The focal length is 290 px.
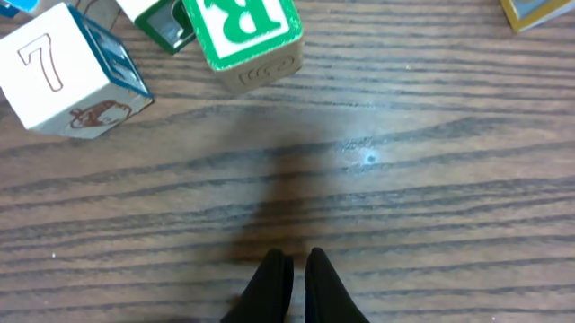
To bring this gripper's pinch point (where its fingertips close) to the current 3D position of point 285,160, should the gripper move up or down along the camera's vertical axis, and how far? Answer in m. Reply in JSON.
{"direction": "up", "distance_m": 0.034}

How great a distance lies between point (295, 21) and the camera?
8.5 centimetres

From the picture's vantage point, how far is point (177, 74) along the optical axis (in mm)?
118

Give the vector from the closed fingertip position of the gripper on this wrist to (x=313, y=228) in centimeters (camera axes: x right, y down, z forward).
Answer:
(1.1, -0.8, 2.0)

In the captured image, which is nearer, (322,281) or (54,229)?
(322,281)

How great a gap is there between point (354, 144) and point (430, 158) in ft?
0.099

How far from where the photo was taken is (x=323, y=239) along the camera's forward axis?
0.378 feet

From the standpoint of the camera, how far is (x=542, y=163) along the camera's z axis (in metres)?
0.112

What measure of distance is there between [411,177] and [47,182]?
149 mm

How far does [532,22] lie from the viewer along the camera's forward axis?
104 mm

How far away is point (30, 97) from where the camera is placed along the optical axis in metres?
0.088

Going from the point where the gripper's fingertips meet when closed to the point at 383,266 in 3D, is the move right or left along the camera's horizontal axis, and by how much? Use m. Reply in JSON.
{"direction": "right", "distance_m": 0.038}

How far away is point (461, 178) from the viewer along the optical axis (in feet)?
0.372

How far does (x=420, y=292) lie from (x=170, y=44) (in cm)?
13.7

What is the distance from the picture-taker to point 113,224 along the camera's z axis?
0.389 feet

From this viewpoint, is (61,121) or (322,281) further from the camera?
(61,121)

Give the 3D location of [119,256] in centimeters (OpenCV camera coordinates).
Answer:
(-6.9, 3.8, 11.8)

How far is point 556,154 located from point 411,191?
0.058 metres

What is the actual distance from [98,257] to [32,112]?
0.062 m

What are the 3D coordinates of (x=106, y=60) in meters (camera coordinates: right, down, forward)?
(-0.059, -0.033, 0.094)

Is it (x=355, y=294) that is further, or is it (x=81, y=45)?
(x=355, y=294)

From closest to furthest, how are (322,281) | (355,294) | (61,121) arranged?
1. (322,281)
2. (61,121)
3. (355,294)

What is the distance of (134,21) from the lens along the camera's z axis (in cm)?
8.9

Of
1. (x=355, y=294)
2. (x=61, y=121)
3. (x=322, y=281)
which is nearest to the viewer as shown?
(x=322, y=281)

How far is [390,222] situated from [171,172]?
9.0 centimetres

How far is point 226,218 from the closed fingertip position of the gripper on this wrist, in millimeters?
34

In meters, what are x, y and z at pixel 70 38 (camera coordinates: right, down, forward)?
(-0.067, -0.038, 0.088)
